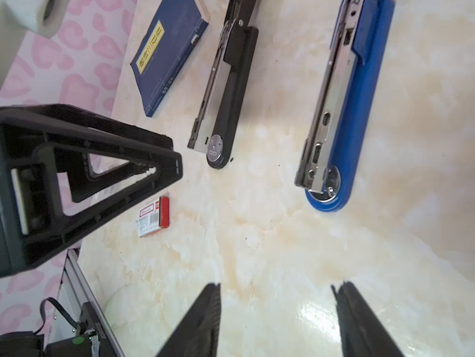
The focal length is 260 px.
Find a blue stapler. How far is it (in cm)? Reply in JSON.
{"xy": [331, 151], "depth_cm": 17.8}
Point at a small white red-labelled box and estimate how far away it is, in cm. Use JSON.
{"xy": [151, 221], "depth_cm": 35.5}
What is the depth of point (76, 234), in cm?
12.7
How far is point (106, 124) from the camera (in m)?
0.184
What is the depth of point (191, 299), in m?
0.288
